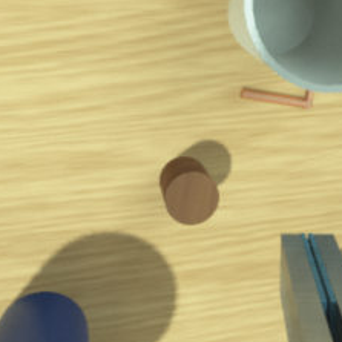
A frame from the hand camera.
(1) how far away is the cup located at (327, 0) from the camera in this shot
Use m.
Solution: 0.245 metres.
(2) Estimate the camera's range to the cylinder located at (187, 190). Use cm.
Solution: 24.6 centimetres.
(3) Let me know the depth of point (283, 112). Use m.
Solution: 0.276 metres.
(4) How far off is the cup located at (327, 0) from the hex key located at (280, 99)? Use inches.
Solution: 2.3 inches.
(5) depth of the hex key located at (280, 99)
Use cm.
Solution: 26.9 centimetres.
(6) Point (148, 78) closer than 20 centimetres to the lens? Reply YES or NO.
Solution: NO.
